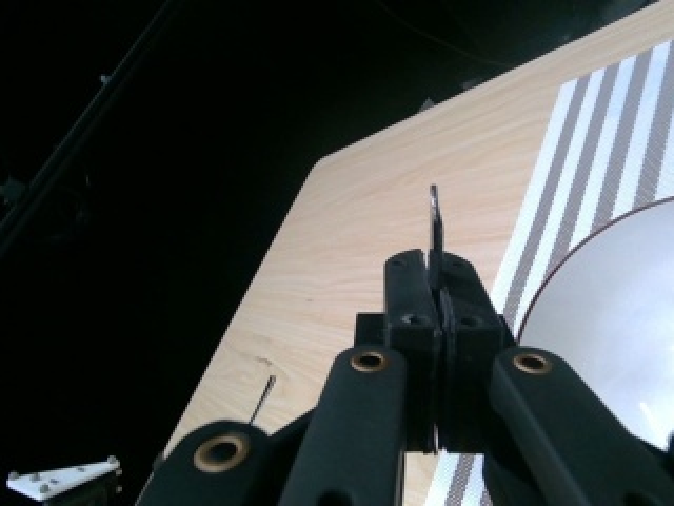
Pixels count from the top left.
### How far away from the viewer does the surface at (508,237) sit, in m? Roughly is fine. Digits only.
0.32

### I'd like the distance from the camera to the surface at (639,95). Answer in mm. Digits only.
287

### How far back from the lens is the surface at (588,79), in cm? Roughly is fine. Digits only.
34

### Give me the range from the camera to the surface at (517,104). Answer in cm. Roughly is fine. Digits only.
40

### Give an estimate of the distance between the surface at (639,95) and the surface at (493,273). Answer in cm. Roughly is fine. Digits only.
15

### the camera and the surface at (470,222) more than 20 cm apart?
Yep.

